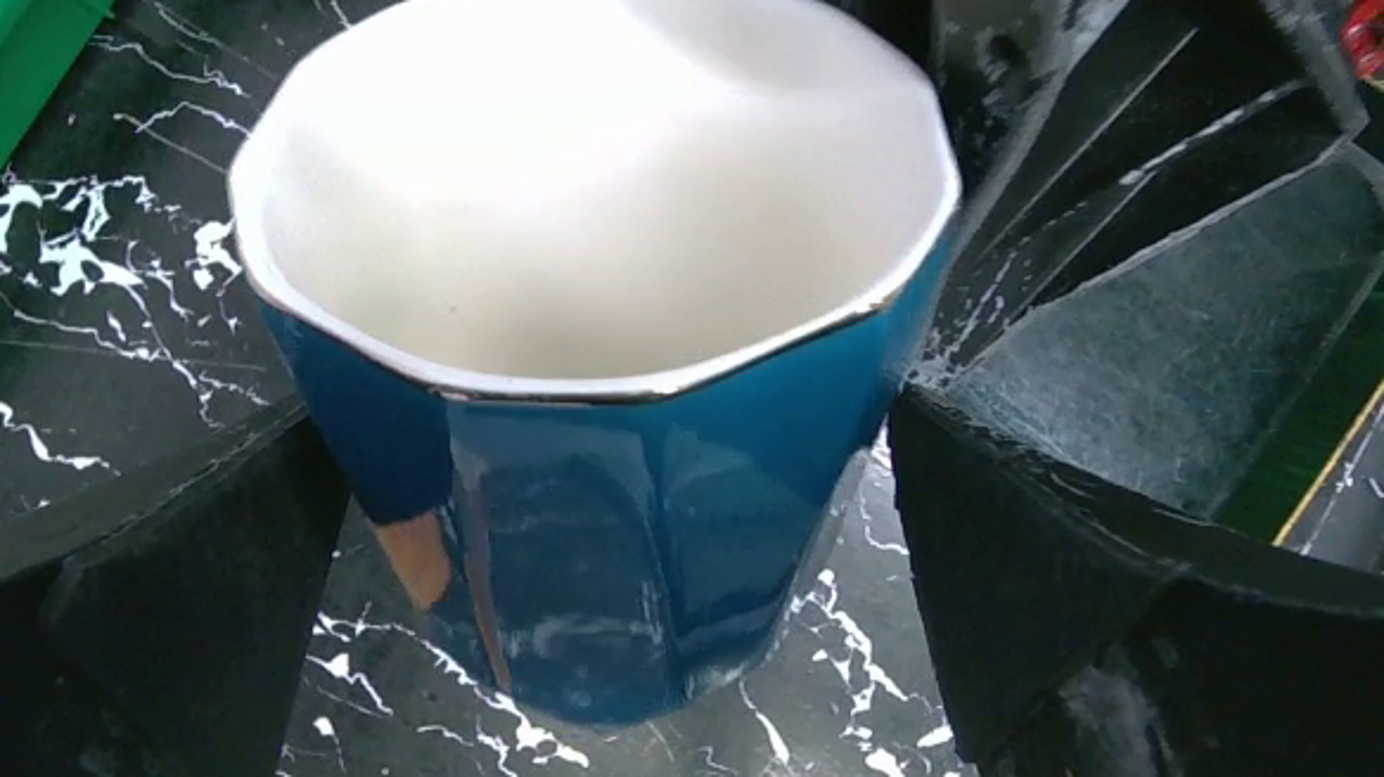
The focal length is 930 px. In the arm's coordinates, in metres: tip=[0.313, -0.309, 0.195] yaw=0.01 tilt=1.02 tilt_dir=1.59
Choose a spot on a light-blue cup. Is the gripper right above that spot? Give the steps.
Light-blue cup: pixel (591, 230)
Where the gripper would land: (617, 408)
Error right in the picture ≈ -0.004 m
Error up in the picture ≈ 0.026 m
Picture right, in the arm's axes = (cos(yaw), sin(yaw)) = (cos(0.01), sin(0.01)) = (1.000, 0.010)
Picture up, in the arm's axes = (-sin(yaw), cos(yaw)) = (-0.010, 1.000)
Move = error right × picture right + error up × picture up = -0.004 × (1.000, 0.010) + 0.026 × (-0.010, 1.000) = (-0.004, 0.026) m
Target = tip + move = (0.313, -0.309) + (-0.004, 0.026) = (0.309, -0.283) m
Length of the move = √((-0.004)² + 0.026²) = 0.026 m
Lined up (within 0.02 m)? 0.026 ≥ 0.02, so no
